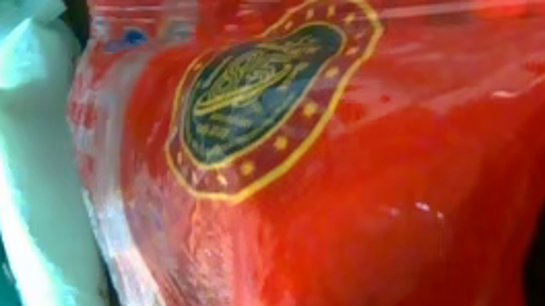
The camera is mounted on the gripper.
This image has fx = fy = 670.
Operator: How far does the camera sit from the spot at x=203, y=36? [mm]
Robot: Roughly 117 millimeters from the viewpoint.
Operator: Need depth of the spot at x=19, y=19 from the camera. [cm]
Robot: The depth is 17.8 centimeters.
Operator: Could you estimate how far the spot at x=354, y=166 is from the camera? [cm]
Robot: The camera is 6.7 centimeters from the spot at x=354, y=166.
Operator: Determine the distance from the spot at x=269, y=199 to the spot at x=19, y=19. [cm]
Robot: They're about 12.8 centimeters apart.
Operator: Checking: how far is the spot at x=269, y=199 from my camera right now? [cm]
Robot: Close to 7.4 centimeters.
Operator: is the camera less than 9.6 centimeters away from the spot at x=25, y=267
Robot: No
